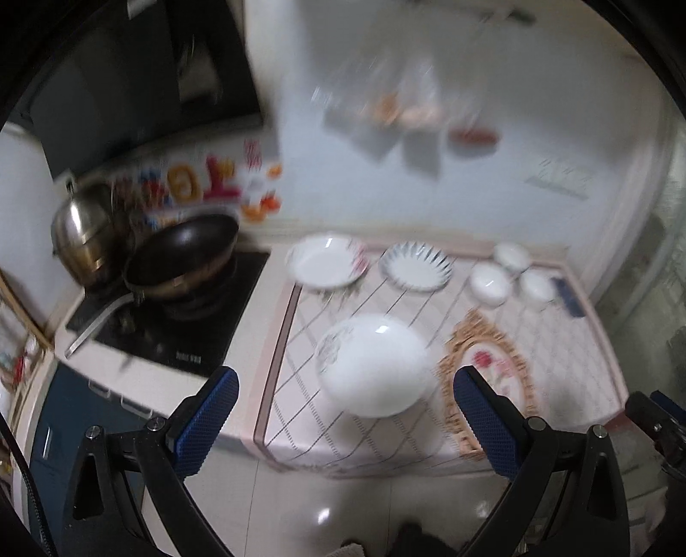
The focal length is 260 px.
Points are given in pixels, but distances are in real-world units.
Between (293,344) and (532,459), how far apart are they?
1.610 ft

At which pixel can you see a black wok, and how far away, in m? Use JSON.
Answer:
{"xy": [184, 252], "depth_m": 0.615}

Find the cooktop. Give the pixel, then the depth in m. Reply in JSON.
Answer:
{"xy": [171, 325], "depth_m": 0.531}

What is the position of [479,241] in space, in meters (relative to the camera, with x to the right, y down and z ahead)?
(0.402, -0.150, 0.708)

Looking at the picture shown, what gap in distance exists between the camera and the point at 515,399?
39.6cm

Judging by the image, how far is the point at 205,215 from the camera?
61.5 centimetres

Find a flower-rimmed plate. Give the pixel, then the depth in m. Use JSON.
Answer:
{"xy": [326, 267], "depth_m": 0.673}

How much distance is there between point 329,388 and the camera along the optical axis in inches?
17.41

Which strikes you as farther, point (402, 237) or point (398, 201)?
point (402, 237)

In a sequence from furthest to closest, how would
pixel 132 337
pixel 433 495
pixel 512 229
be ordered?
pixel 433 495 → pixel 512 229 → pixel 132 337

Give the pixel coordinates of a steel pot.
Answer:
(86, 233)

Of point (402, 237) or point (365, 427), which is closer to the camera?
point (365, 427)

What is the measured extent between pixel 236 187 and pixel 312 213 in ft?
0.773

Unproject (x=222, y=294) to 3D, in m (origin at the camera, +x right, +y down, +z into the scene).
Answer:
(-0.295, 0.009, 0.584)

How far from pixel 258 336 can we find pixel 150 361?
27.7 centimetres

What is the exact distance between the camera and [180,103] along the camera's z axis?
1.304 ft

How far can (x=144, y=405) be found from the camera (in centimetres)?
39.2

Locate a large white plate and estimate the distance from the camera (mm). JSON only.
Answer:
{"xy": [374, 363], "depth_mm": 475}

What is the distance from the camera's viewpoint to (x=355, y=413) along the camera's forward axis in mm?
407

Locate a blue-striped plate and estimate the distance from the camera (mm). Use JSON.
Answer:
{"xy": [415, 265], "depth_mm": 672}

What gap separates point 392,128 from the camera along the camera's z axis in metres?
0.516

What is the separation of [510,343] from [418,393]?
0.829 ft

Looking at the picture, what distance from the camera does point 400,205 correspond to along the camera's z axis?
0.669 meters
